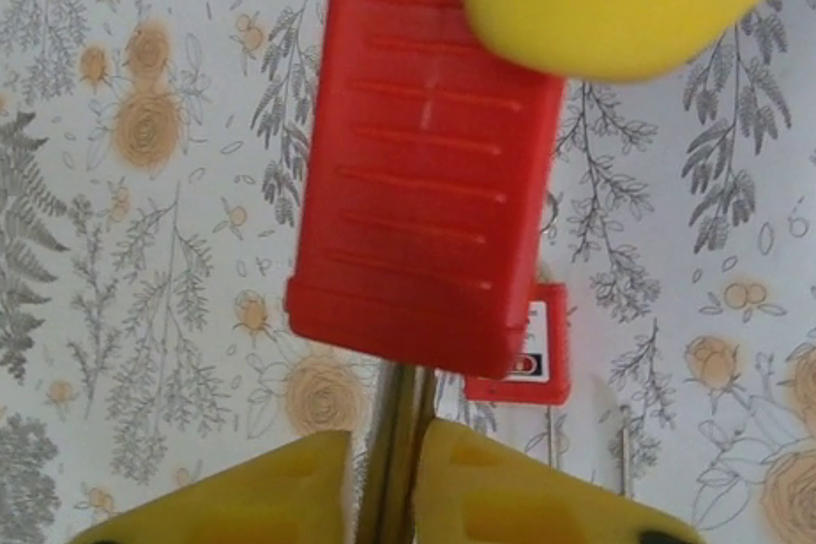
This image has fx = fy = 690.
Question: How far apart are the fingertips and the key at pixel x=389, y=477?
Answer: approx. 1.2 centimeters

